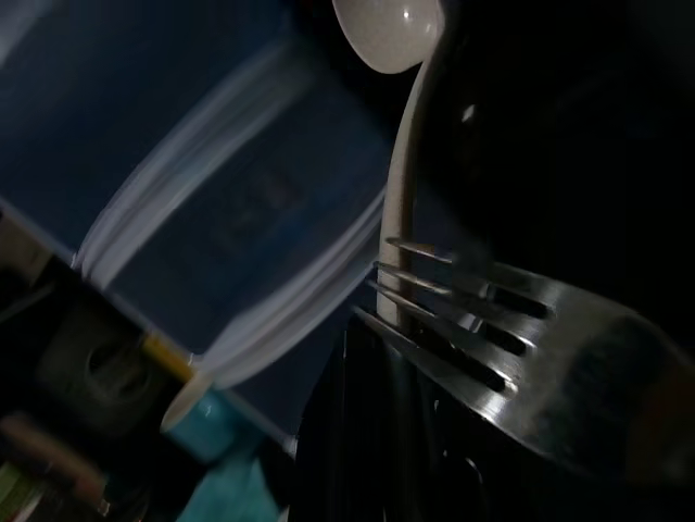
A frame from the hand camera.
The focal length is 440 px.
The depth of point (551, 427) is 0.063 m.
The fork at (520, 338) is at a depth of 0.071 m.
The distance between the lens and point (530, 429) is 0.064 m.
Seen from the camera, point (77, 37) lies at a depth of 0.229 m.
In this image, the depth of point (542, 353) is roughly 0.068 m.
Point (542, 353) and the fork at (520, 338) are 0.005 m apart.
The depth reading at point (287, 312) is 0.255 m.
